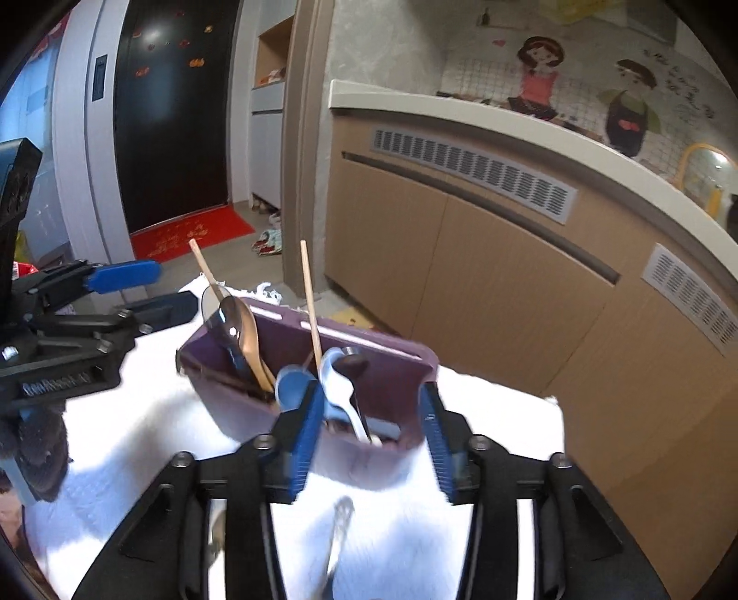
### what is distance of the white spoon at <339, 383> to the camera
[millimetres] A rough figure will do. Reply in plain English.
Measured from the camera, the white spoon at <339, 383> is 209mm away.

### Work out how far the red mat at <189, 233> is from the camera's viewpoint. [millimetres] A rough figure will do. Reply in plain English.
Along the camera's viewing axis, the red mat at <189, 233> is 1634mm out.

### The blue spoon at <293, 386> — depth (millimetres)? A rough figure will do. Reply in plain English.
The blue spoon at <293, 386> lies at roughly 168mm from the camera.

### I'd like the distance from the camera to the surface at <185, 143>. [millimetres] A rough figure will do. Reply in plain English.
The depth of the surface at <185, 143> is 1496mm.

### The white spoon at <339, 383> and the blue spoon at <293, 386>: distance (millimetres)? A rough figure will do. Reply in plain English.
Taking depth into account, the white spoon at <339, 383> and the blue spoon at <293, 386> are 49mm apart.

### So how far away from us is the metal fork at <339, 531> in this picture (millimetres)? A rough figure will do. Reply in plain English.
Looking through the camera, the metal fork at <339, 531> is about 184mm away.

